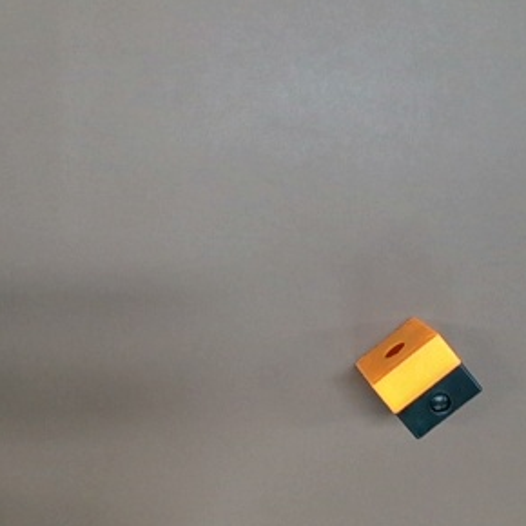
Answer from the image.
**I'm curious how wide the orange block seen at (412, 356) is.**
7.0 cm

